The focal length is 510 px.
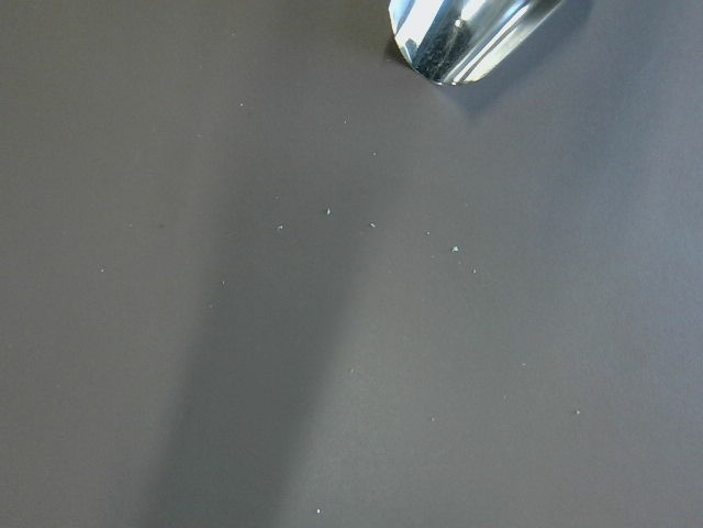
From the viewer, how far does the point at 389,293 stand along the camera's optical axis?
31.8 centimetres

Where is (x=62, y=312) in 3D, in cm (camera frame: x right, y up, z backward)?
(-19.7, -3.5, -34.4)

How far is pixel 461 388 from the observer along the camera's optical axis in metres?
0.316

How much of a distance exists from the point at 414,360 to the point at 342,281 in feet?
0.221

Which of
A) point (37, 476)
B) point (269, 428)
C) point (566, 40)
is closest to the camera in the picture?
point (566, 40)

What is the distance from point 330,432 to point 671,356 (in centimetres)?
21.3

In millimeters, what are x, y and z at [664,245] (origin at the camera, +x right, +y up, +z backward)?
(184, 10, -297)

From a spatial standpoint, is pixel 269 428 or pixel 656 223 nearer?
pixel 656 223

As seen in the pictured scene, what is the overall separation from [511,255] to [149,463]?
27.5cm

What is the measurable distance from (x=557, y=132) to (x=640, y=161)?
0.166 ft

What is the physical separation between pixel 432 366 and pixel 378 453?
0.218 ft

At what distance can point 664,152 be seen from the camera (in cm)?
29.4

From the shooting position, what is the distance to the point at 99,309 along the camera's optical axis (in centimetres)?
34.1

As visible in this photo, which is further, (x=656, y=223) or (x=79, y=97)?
(x=79, y=97)

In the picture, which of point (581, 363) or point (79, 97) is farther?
point (79, 97)

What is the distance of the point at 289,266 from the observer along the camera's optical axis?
12.77 inches

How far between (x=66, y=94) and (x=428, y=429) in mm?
322

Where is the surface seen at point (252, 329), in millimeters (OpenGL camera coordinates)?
(-65, -44, -330)

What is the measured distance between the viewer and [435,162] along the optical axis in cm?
31.0

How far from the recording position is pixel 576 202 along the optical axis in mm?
302

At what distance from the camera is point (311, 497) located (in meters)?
0.331

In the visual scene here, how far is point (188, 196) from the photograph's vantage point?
0.329 metres

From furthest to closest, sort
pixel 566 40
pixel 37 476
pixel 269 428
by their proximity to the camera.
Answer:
pixel 37 476
pixel 269 428
pixel 566 40
